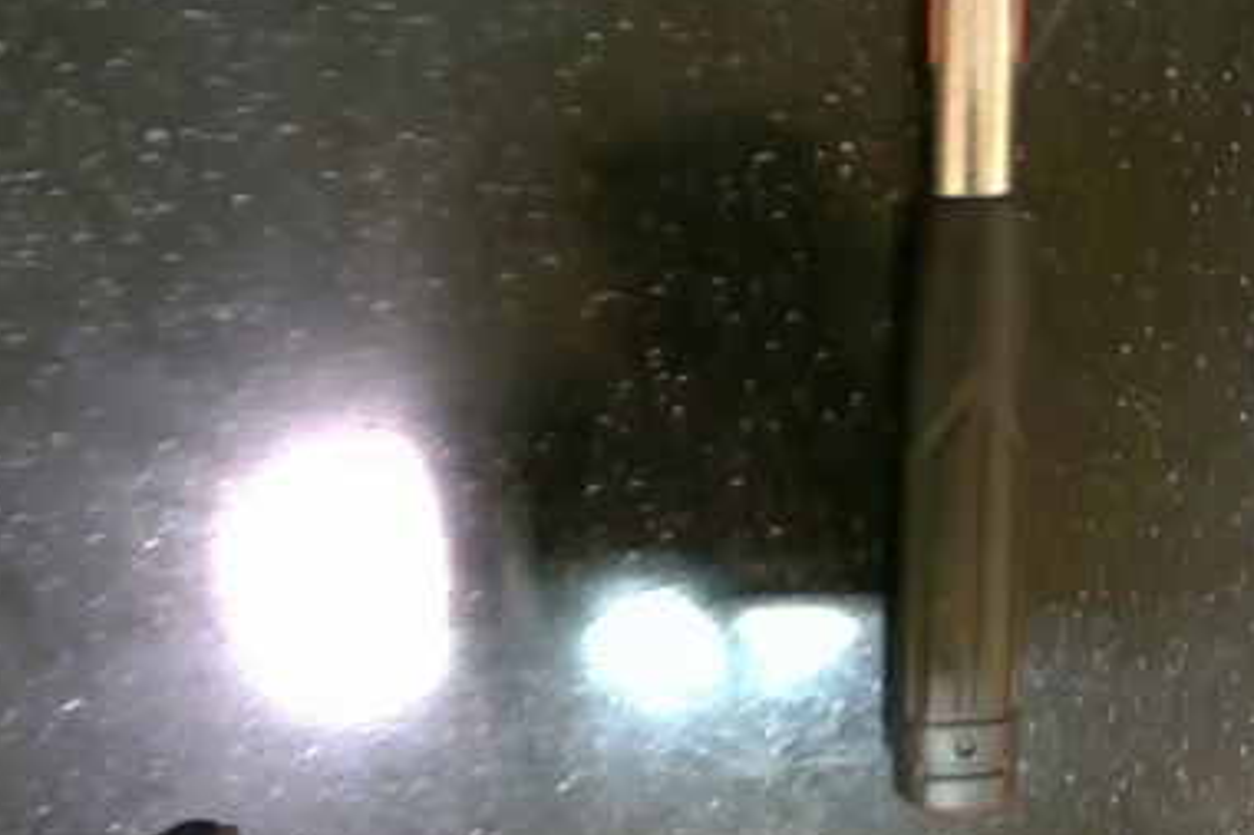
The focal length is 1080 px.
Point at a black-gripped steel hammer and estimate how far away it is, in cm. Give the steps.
Location: (958, 470)
Edge pixels: (907, 356), (1022, 358)
Size in pixels = √((1022 − 907)² + (358 − 356)²) = 115 px
Physical size ≈ 1.4 cm
Depth = focal length × physical size / size in pixels = 1080 × 1.4 / 115 = 13.1 cm
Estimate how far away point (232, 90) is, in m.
0.13
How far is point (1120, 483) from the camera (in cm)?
14.6
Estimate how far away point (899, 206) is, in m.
0.14
